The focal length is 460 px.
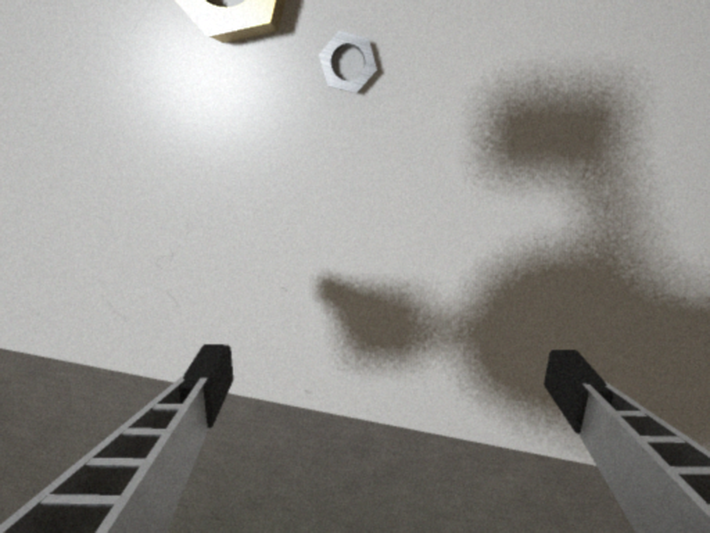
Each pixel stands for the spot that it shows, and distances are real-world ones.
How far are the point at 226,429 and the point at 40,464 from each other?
1.380 ft

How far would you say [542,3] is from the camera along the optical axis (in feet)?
0.572

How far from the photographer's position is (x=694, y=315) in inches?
8.66

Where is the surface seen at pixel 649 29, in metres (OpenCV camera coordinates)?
(0.114, -0.092, 0.178)

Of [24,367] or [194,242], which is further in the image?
[24,367]

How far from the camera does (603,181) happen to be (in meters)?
0.198

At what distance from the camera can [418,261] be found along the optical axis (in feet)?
0.684

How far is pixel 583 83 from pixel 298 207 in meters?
0.126

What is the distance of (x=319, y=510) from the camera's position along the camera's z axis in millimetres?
1056

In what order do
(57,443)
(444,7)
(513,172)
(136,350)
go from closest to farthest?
(444,7), (513,172), (136,350), (57,443)

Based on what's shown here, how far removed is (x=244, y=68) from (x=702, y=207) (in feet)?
0.670

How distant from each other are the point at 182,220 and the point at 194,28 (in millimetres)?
76

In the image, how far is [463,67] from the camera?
18.2 cm

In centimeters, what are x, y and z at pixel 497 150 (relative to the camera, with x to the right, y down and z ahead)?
(6.0, -4.9, 19.3)

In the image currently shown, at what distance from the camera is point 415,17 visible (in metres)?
0.175

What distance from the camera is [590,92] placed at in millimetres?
185

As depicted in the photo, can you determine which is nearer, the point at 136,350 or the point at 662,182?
the point at 662,182
